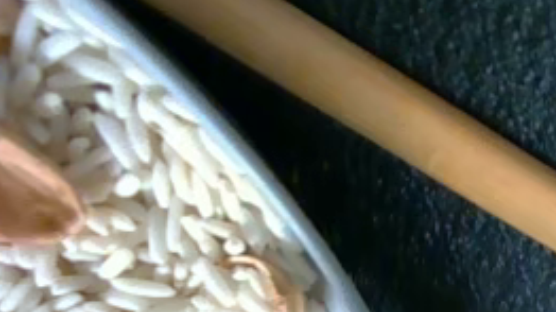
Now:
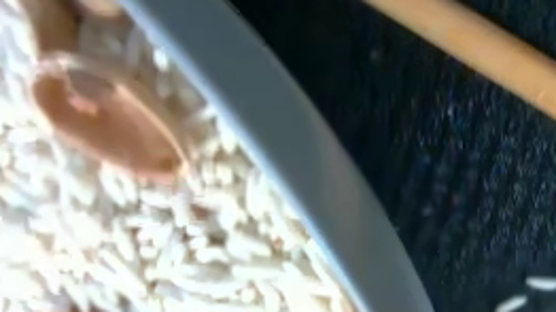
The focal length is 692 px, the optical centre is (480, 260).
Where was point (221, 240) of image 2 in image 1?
moved
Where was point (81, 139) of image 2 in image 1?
moved
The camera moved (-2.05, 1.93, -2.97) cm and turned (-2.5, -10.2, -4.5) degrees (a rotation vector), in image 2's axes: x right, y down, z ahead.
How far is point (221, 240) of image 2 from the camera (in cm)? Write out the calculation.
Match in image 1: it moved, so can't triangulate
Estimated depth ≈ 10.9 cm
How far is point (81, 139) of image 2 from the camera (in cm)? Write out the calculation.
Match in image 1: it moved, so can't triangulate
Estimated depth ≈ 10.4 cm
